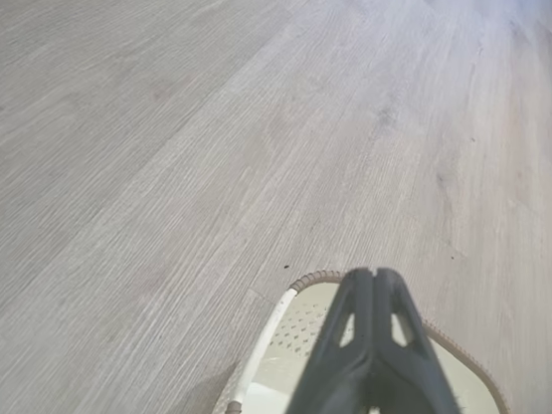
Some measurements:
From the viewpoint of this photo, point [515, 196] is 109.4 centimeters away.
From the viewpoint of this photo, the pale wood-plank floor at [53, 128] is 63.7 centimeters away.
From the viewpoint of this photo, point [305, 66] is 95.5 centimeters away.
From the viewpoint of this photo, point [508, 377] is 73.8 centimeters away.
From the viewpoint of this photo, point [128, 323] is 54.4 centimeters away.
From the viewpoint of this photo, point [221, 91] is 80.5 centimeters away.
